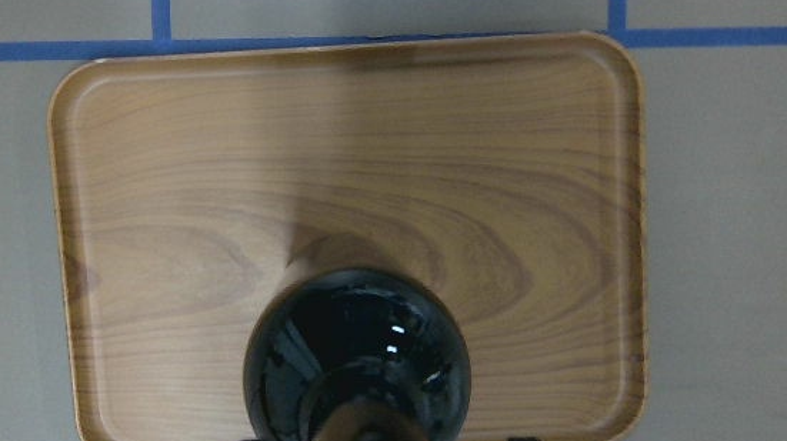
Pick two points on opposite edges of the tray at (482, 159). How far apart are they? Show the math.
Physical span ≈ 31.2 cm
Opposite edges: (63, 270), (642, 236)
Apparent span = √((642 - 63)² + (270 - 236)²) = 580 px
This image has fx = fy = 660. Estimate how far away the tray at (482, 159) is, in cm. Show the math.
Depth = focal length × physical span / apparent span = 660 × 31.2 / 580 = 35.5 cm
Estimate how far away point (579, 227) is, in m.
0.357
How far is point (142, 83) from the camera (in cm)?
35.0
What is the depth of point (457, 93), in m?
0.350
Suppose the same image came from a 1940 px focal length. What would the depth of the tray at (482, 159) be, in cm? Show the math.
Depth = focal length × physical span / apparent span = 1940 × 31.2 / 580 = 104.4 cm
